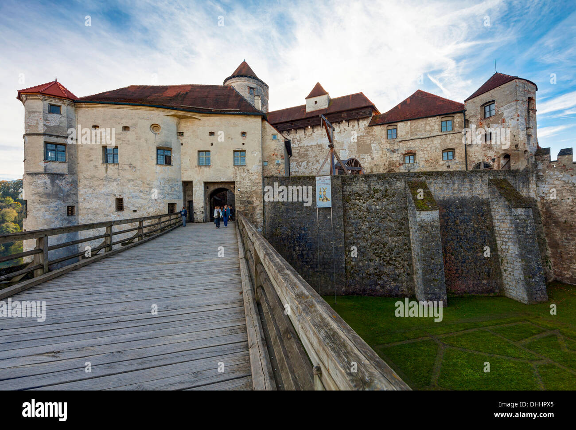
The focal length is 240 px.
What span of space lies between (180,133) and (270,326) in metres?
19.8

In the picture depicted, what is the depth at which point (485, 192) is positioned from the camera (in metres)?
12.7

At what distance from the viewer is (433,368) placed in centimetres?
728

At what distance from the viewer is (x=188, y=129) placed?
1886 centimetres

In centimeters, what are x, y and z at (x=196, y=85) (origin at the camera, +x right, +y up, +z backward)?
(-830, 1180, -2200)

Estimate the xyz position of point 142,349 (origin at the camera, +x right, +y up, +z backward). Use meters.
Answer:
(-1.47, -1.36, -2.44)

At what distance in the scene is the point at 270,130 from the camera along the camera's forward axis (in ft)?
66.1

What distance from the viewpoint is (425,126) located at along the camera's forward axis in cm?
2148

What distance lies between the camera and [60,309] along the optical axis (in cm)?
335

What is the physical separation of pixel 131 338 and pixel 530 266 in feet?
50.9

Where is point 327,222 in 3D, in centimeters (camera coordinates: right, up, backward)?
(212, -43, -1292)

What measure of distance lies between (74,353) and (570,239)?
1998 cm

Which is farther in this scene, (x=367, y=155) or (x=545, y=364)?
(x=367, y=155)

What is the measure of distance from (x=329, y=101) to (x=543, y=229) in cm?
2282

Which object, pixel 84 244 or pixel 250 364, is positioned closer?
pixel 250 364

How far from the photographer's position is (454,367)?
23.9 ft

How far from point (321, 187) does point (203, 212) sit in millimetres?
9976

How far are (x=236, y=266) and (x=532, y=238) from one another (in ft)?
45.7

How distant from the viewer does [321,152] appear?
26.3 meters

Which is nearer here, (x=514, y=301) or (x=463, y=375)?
(x=463, y=375)

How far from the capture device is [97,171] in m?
16.7
